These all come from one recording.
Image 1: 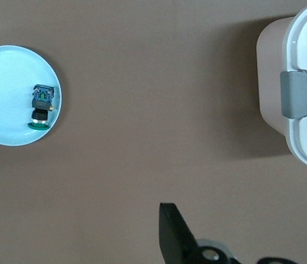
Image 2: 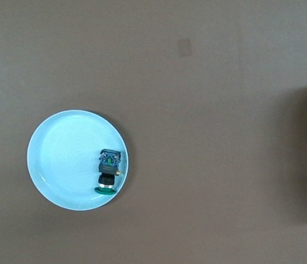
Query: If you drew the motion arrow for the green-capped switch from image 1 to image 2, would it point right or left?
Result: right
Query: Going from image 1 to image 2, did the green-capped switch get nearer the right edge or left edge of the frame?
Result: right edge
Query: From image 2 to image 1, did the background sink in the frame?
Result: no
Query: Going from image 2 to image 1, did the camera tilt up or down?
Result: down
